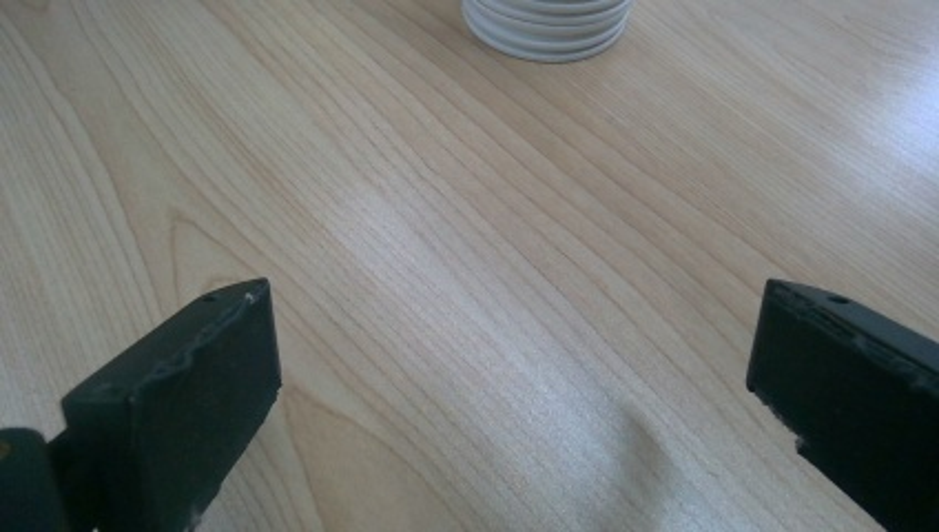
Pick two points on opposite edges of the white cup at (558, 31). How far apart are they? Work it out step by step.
Real size ≈ 6.1 cm
Edges: (472, 31), (621, 31)
Size in the image = 621 − 472 = 149 px
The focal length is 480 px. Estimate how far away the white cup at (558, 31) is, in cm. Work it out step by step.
Distance = focal length × real size / size in the image = 480 × 6.1 / 149 = 19.7 cm
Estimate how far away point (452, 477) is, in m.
0.115
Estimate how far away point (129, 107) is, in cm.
17.6
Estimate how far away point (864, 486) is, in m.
0.068
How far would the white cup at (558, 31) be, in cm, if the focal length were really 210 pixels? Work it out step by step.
Distance = focal length × real size / size in the image = 210 × 6.1 / 149 = 8.6 cm
